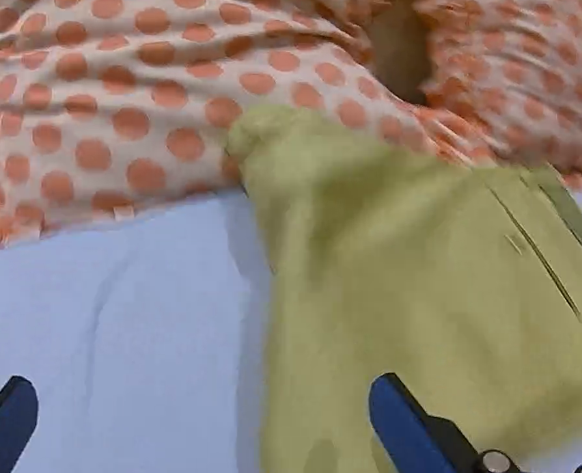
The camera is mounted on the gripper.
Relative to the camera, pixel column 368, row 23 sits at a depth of 41.6 centimetres.
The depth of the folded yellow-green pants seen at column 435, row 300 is 20.6 centimetres.
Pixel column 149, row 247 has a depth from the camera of 27.0 centimetres.
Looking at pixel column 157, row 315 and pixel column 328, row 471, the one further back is pixel column 157, row 315.
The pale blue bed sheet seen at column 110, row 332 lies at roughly 21.1 centimetres from the camera.
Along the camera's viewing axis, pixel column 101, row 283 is 24.1 centimetres out.
